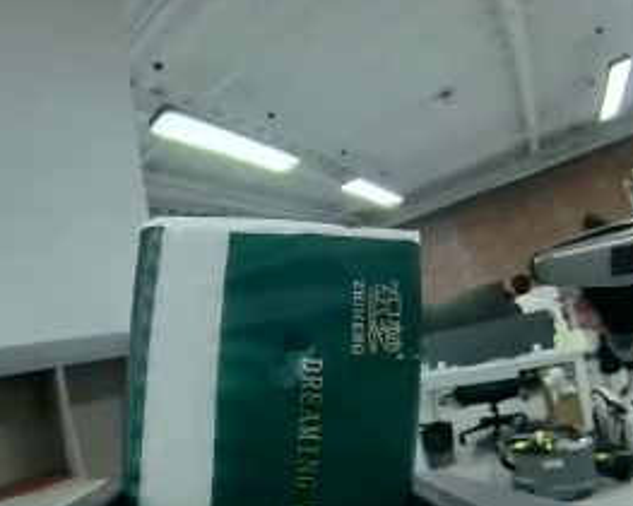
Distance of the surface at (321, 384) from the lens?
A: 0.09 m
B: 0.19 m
A
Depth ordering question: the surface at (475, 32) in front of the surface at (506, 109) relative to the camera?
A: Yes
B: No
A
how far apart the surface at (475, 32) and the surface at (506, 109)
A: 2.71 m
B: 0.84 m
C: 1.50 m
C
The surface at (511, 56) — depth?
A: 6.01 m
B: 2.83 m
B
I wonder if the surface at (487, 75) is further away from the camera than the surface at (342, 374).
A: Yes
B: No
A
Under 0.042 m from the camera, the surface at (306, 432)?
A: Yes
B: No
B
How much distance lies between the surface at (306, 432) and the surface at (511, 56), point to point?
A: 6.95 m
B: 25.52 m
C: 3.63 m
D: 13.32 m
C
